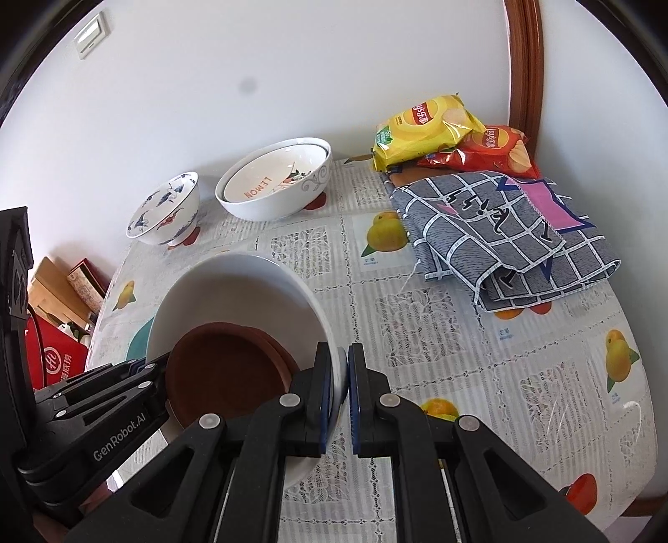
<question>How far is the spot at 236,181 from the spot at 248,175, in centimeters? Tell me briefly.</question>
<answer>approx 2.9 centimetres</answer>
<question>Need to know the nearer one: the spot at 335,227 or the spot at 170,336. Answer in a sentence.</question>
<answer>The spot at 170,336 is closest.</answer>
<question>depth from camera for the spot at 478,256
(in centimeters) Tell me briefly.</question>
<answer>Around 19.2 centimetres.</answer>
